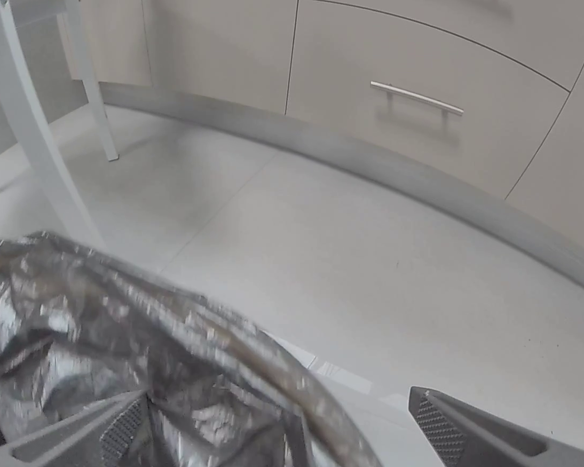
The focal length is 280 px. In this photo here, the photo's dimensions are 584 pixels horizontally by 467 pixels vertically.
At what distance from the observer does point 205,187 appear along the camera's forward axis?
537 mm

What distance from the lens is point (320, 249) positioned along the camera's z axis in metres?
0.459

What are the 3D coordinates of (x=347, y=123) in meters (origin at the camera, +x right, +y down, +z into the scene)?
(0.106, -0.207, 0.505)

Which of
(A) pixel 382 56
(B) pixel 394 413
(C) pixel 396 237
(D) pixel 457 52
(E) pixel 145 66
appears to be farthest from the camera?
(E) pixel 145 66

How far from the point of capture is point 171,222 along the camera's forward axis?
1.508 ft

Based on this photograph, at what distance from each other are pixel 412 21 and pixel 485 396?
55.5 centimetres

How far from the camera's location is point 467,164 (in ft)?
1.467

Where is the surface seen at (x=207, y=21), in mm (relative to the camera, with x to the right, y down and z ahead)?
(-161, -429, 466)

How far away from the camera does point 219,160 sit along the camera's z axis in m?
0.609

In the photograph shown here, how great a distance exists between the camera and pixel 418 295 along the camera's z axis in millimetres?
419

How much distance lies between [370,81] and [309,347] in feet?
1.396

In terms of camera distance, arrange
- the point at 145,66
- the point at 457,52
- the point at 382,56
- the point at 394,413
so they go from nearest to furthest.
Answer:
1. the point at 394,413
2. the point at 457,52
3. the point at 382,56
4. the point at 145,66

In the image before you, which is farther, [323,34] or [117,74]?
[117,74]

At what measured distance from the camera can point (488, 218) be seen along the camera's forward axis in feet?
1.785

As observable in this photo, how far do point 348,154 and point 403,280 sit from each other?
314 millimetres

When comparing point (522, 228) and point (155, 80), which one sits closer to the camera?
point (522, 228)

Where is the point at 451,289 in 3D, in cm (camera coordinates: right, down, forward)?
(27.6, 9.1, 43.6)

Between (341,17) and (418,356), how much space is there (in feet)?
1.728

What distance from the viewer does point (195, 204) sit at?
499 mm

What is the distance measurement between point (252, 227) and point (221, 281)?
0.121m

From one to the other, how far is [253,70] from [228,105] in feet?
0.575

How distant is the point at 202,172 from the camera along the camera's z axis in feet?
1.877

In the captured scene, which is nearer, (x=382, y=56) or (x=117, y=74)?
(x=382, y=56)
